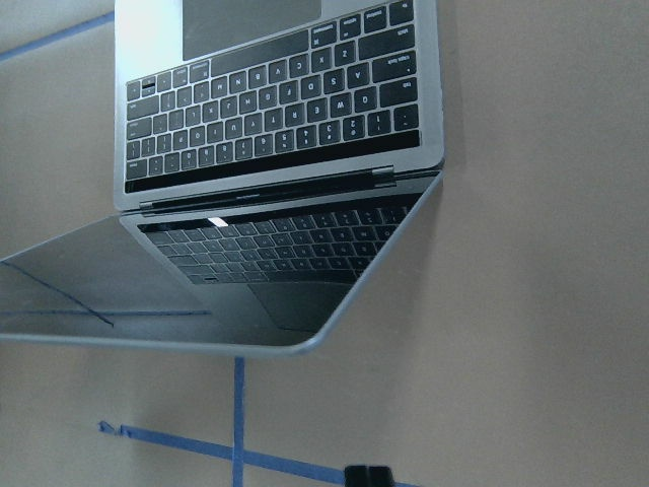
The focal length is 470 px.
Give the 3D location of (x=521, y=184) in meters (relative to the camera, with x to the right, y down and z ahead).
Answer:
(0.120, -0.035, 0.287)

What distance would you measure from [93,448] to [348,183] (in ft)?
1.141

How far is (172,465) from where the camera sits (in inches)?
15.52

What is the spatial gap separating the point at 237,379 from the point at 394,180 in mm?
198

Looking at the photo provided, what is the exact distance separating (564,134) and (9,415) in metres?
0.584

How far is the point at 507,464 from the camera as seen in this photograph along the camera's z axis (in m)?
0.280

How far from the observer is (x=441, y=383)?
0.986 feet

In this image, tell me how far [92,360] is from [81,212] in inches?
5.76

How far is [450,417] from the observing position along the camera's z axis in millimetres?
296

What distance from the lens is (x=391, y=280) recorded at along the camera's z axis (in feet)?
1.050

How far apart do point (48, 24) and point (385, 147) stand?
43.9 cm

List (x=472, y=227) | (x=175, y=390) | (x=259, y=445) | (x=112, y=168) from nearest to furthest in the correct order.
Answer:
(x=472, y=227) → (x=259, y=445) → (x=175, y=390) → (x=112, y=168)

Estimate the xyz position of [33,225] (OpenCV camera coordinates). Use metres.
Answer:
(-0.313, -0.017, 0.502)

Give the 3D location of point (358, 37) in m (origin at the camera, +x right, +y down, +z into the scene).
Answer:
(0.023, -0.146, 0.335)

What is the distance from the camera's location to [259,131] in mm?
368

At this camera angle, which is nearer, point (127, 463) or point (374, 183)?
point (374, 183)

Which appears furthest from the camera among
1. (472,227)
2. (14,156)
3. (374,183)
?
(14,156)

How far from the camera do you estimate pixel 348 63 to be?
1.105 ft

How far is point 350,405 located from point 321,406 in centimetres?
2.3

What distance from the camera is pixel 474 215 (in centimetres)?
29.9

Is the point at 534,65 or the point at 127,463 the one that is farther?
the point at 127,463

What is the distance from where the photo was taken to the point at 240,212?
375 millimetres

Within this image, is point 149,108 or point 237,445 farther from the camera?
point 149,108
